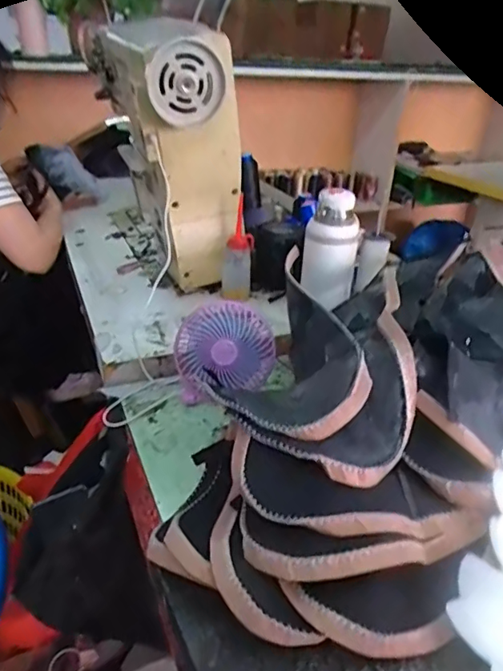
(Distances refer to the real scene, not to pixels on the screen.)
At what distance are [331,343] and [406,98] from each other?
1910 mm

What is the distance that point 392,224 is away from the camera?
240.5cm

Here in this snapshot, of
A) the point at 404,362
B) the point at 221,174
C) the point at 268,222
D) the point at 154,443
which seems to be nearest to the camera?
the point at 404,362

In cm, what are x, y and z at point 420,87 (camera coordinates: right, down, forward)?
(69.7, -102.1, 216.5)

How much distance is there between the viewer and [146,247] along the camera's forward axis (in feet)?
3.79

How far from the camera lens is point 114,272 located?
101.2 centimetres

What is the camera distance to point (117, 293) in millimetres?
941

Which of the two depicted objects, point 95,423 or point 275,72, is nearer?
point 95,423

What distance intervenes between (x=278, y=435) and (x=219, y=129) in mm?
532

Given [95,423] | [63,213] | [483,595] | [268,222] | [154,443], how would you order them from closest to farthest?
[483,595] → [154,443] → [95,423] → [268,222] → [63,213]

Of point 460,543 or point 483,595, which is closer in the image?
point 483,595

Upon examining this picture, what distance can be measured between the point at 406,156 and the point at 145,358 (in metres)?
2.12

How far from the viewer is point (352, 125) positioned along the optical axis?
2.24 metres

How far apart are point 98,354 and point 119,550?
268 mm

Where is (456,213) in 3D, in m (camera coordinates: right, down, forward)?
(0.959, -0.570, 2.455)

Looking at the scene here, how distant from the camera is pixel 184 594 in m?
0.43

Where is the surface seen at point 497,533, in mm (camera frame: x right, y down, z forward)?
(209, 168, 446)

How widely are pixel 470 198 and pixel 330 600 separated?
7.761ft

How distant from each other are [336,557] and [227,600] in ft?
0.30

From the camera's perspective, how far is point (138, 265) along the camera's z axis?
3.451 ft

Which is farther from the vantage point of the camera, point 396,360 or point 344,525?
point 396,360

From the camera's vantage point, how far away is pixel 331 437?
1.602 ft

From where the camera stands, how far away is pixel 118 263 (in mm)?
1046
